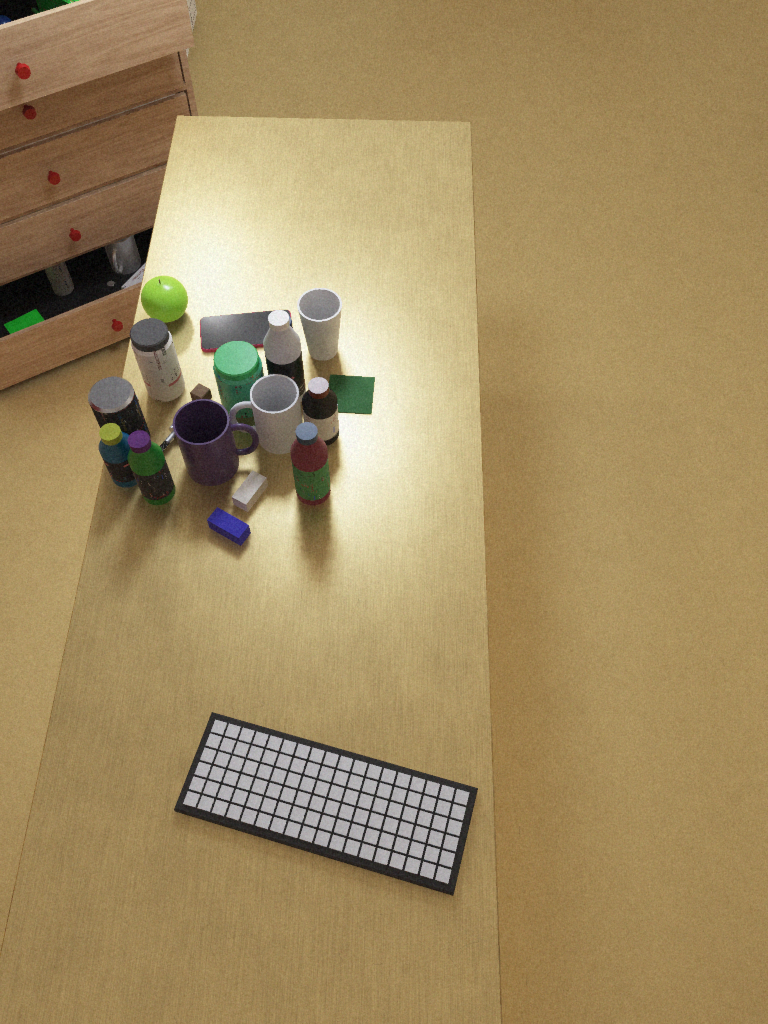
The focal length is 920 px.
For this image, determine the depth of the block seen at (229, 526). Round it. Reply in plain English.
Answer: 4 feet, roughly.
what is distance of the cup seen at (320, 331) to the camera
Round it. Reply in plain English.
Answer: Roughly 5 feet.
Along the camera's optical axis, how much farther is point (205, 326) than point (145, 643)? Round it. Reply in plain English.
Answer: Point (205, 326) is 1 foot farther back.
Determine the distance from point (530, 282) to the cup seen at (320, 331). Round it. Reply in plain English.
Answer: About 4 feet, straight-line.
